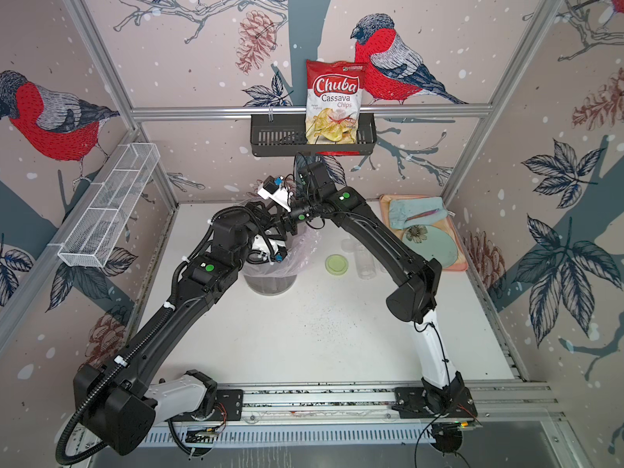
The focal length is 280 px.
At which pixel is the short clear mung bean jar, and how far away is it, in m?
(366, 261), 1.012 m
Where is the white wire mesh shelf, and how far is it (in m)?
(101, 220), 0.762 m
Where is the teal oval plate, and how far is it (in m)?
(431, 241), 1.086 m
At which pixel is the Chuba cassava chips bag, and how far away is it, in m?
(334, 90), 0.857 m
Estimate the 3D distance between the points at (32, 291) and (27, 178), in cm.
24.6
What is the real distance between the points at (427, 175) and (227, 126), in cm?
84.1
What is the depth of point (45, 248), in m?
0.636
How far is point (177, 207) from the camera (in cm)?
126.8
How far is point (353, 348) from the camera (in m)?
0.845
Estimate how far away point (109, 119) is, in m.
0.885
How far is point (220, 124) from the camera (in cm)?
102.2
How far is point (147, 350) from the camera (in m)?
0.423
